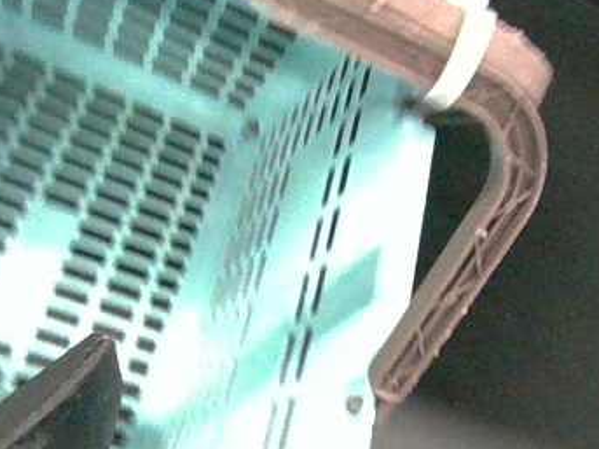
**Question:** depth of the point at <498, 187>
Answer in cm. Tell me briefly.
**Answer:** The distance between the lens and the point at <498, 187> is 20.3 centimeters.

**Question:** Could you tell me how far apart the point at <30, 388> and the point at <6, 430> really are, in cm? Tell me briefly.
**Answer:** Measured point to point, the point at <30, 388> and the point at <6, 430> are 0.9 centimeters apart.

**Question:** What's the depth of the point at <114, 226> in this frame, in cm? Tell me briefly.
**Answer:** The distance between the lens and the point at <114, 226> is 44.2 centimeters.

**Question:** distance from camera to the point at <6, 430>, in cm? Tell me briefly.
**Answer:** The point at <6, 430> has a depth from the camera of 7.8 centimeters.

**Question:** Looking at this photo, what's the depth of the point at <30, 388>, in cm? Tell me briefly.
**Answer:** The estimated depth of the point at <30, 388> from the camera is 8.6 centimeters.

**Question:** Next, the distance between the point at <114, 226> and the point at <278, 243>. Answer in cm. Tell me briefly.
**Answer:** Measured point to point, the point at <114, 226> and the point at <278, 243> are 12.1 centimeters apart.

